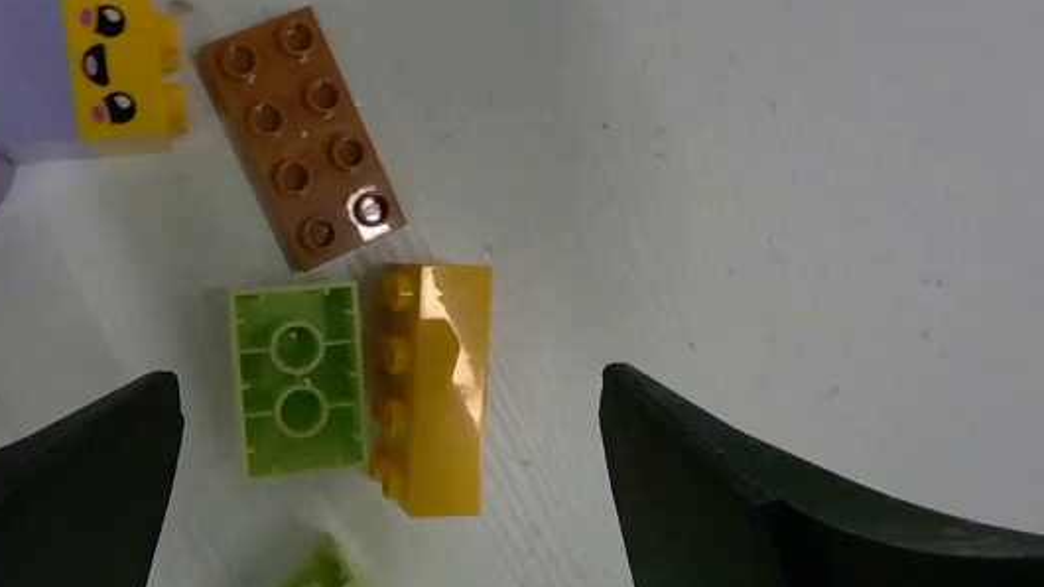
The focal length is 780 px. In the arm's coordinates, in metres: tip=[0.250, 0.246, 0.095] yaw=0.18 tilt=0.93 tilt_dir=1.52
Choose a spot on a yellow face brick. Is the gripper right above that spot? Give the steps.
Yellow face brick: pixel (123, 44)
Spot straight below the gripper: (336, 365)
Gap right in the picture ≈ -0.051 m
Gap up in the picture ≈ 0.073 m
Picture right, in the arm's axes = (cos(yaw), sin(yaw)) = (cos(0.18), sin(0.18)) = (0.984, 0.179)
Picture up, in the arm's axes = (-sin(yaw), cos(yaw)) = (-0.179, 0.984)
Move = gap right × picture right + gap up × picture up = -0.051 × (0.984, 0.179) + 0.073 × (-0.179, 0.984) = (-0.063, 0.063) m
Goal = tip + move = (0.250, 0.246) + (-0.063, 0.063) = (0.187, 0.309) m
Length of the move = √((-0.063)² + 0.063²) = 0.089 m
Lined up (within 0.02 m)? 0.089 ≥ 0.02, so no
